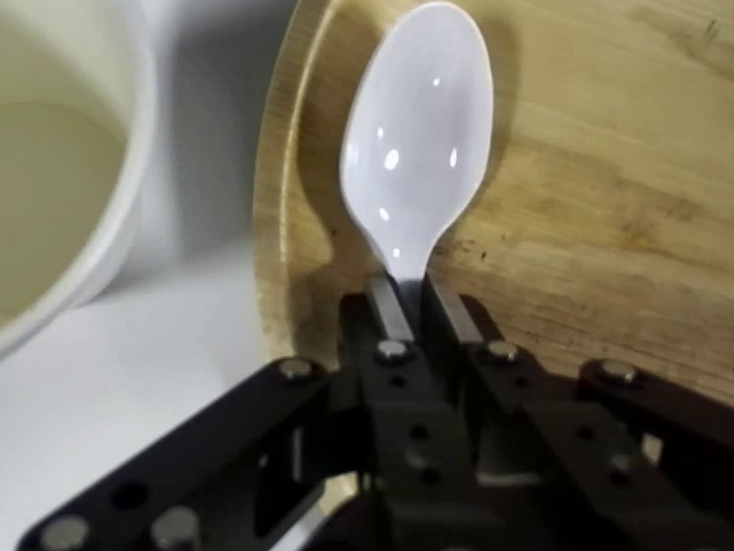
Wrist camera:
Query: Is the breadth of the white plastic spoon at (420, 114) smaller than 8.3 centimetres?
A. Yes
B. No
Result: A
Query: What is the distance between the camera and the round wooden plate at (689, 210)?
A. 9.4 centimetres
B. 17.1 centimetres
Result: B
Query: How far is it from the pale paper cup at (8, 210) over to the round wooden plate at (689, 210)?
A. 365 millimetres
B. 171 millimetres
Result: B
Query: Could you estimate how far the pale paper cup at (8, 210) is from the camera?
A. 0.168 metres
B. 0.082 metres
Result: A
